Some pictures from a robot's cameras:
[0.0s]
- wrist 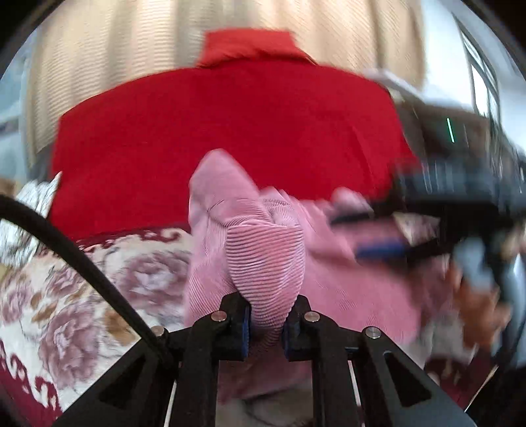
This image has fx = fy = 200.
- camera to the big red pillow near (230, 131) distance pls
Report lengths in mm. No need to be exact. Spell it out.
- four hundred eighty-five millimetres
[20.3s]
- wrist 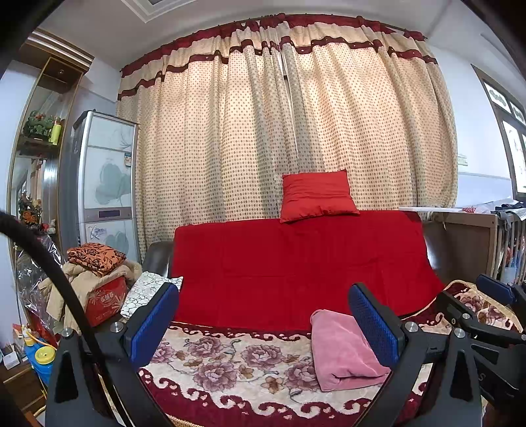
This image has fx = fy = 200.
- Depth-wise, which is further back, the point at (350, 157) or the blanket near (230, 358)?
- the point at (350, 157)
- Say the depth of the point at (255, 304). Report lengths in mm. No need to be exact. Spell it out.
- eight hundred thirty-six millimetres
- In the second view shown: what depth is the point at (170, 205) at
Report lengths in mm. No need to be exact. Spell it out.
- one thousand two hundred ninety-nine millimetres
